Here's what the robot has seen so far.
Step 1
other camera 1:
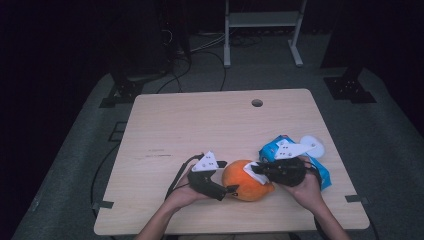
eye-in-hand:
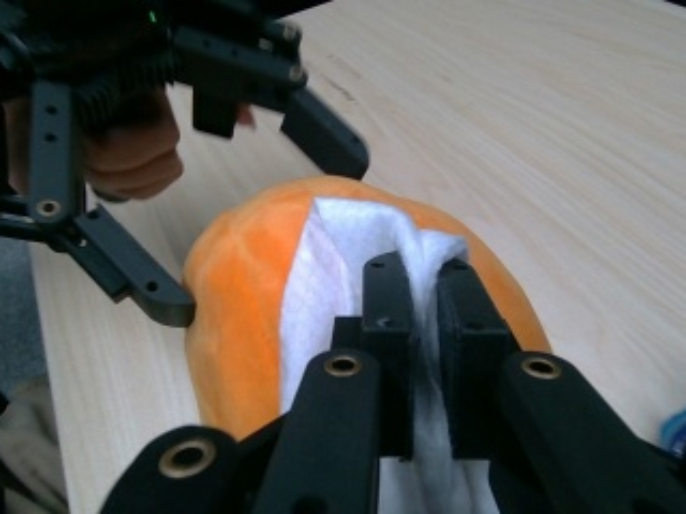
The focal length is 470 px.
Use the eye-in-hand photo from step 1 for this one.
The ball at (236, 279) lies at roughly 11.6 centimeters from the camera.
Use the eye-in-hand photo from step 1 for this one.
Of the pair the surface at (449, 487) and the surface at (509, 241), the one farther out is the surface at (509, 241).
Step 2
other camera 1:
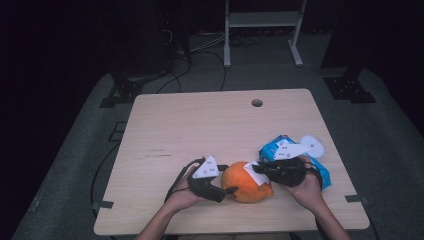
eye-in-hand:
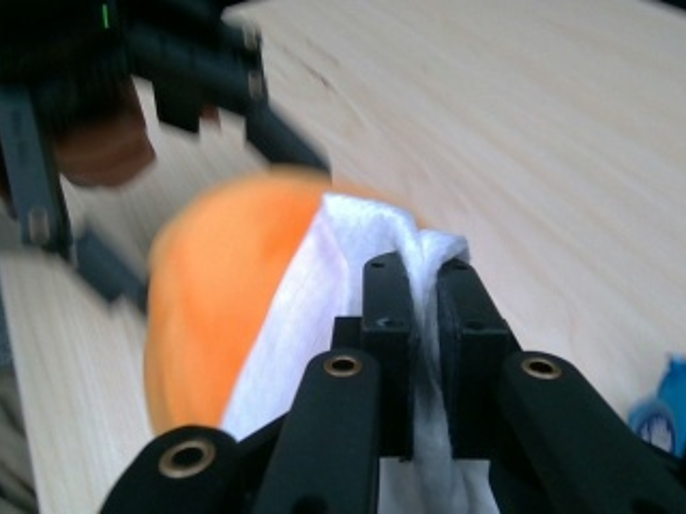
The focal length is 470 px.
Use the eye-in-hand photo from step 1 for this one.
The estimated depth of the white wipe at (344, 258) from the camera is 11.3 centimeters.
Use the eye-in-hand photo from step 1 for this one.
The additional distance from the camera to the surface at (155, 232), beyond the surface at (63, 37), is 16.0 centimeters.
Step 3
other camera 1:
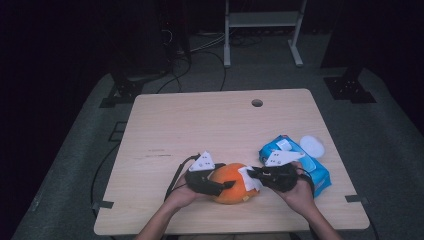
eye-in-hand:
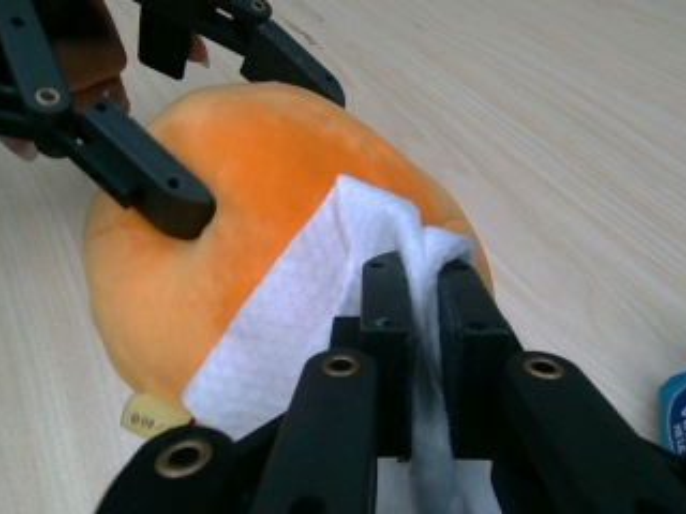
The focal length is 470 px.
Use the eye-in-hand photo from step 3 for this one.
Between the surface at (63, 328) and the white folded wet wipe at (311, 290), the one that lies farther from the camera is the surface at (63, 328).
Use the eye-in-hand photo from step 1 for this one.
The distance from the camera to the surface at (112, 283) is 13.7 centimeters.
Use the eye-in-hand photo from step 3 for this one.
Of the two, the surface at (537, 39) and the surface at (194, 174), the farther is the surface at (537, 39).
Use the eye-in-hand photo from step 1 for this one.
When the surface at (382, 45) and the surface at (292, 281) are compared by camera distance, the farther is the surface at (382, 45).
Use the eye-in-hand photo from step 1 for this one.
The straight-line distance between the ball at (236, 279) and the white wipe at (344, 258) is 2.7 centimeters.
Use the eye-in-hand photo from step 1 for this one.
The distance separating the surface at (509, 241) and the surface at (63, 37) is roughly 23.1 centimeters.
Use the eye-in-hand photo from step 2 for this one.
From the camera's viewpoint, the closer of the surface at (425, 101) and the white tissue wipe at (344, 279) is the white tissue wipe at (344, 279).
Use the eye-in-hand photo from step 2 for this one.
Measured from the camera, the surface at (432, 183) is 30.7 centimeters away.
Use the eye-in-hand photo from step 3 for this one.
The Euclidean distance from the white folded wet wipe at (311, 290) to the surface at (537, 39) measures 33.6 centimeters.
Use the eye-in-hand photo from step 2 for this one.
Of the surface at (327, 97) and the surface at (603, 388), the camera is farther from the surface at (327, 97).
